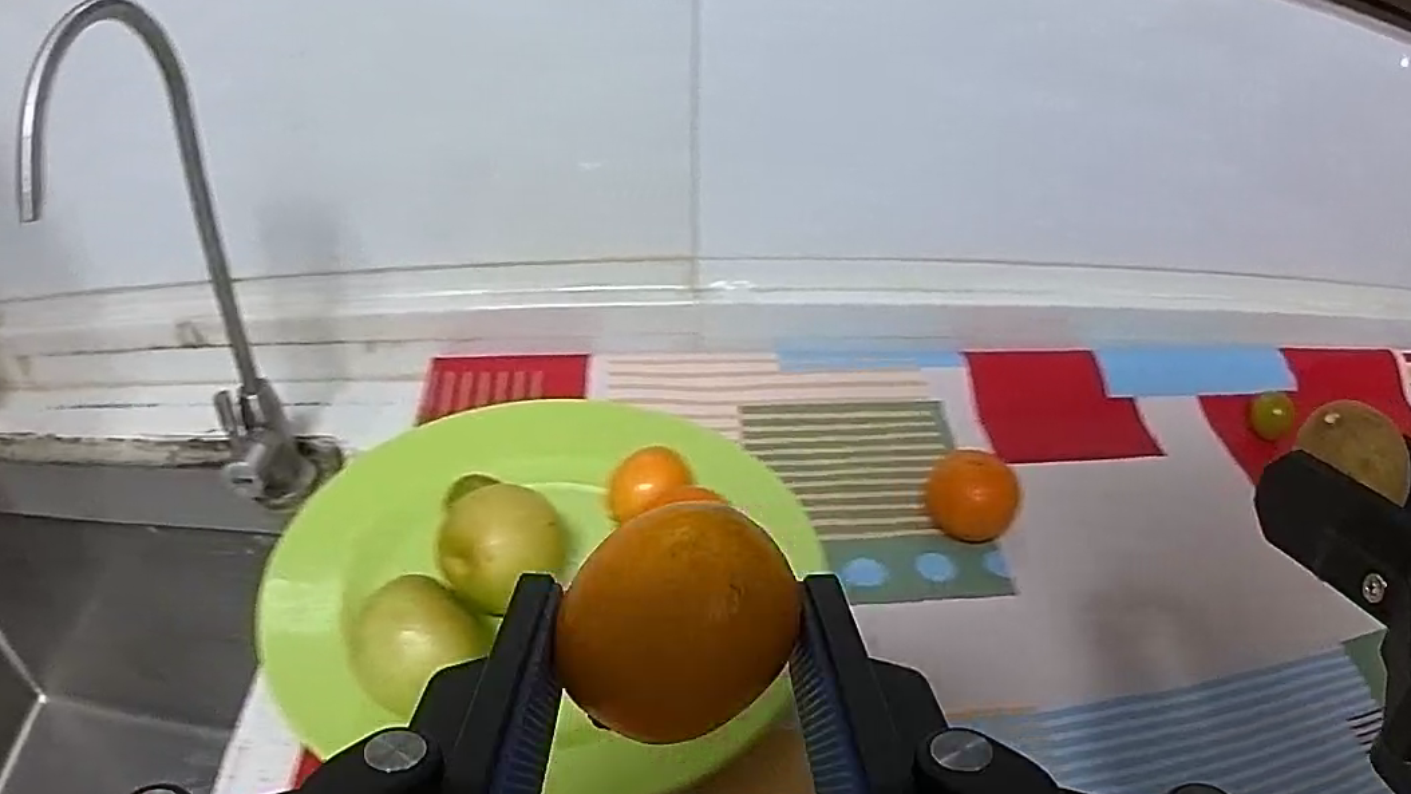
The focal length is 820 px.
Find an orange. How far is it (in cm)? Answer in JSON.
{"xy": [674, 628], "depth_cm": 9.9}
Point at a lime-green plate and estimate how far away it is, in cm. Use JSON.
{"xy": [368, 526], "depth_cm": 33.1}
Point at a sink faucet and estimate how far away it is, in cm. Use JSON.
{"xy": [265, 466], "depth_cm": 36.1}
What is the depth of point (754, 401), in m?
0.42
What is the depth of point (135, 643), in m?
0.31
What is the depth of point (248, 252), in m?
0.42
